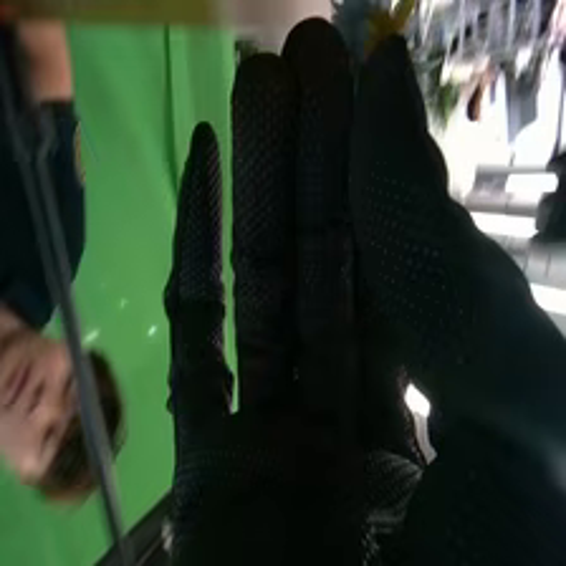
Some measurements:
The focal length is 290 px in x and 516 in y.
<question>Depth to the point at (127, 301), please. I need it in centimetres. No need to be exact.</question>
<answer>111</answer>
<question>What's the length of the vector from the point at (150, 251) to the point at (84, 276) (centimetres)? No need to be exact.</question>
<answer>24</answer>
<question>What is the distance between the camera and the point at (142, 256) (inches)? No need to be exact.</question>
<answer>45</answer>
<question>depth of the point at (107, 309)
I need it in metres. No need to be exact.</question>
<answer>1.05</answer>
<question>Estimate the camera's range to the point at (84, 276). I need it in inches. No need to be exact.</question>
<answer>39</answer>
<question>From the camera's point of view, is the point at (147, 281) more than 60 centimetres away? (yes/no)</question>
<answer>yes</answer>
